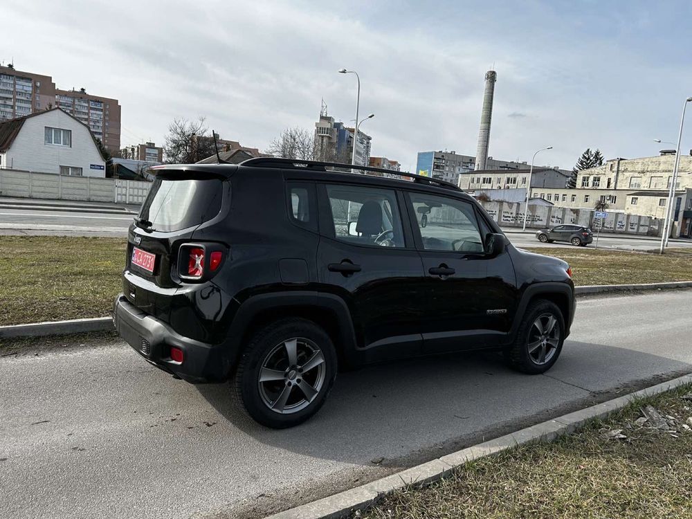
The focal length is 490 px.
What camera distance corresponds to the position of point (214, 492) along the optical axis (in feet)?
9.10

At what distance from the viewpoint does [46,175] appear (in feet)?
107

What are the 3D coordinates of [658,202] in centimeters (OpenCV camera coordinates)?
(4673, -854, 7394)

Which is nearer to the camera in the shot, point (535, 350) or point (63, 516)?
point (63, 516)

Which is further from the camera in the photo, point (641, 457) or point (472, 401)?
point (472, 401)

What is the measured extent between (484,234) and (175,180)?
2.79m

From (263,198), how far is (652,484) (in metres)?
3.02

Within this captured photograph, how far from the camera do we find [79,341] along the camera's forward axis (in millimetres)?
5094

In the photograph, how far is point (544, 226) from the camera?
5703cm

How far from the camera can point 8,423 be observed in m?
3.36

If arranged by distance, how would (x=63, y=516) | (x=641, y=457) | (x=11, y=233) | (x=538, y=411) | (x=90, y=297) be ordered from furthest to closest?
1. (x=11, y=233)
2. (x=90, y=297)
3. (x=538, y=411)
4. (x=641, y=457)
5. (x=63, y=516)

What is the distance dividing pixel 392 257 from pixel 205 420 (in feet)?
6.10

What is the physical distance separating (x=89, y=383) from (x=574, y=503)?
368 centimetres

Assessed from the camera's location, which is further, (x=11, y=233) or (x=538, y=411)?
(x=11, y=233)

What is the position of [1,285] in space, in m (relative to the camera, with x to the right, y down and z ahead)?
(-4.55, 0.34, 6.52)

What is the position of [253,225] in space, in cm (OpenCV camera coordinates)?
(-62, -23, 334)

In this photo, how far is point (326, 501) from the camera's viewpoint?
2.60 m

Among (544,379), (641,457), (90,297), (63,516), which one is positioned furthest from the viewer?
(90,297)

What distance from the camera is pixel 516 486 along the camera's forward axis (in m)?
2.84

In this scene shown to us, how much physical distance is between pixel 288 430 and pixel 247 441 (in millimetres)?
335

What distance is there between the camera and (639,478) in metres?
3.00

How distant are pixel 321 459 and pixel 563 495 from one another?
57.2 inches

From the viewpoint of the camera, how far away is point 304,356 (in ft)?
11.7
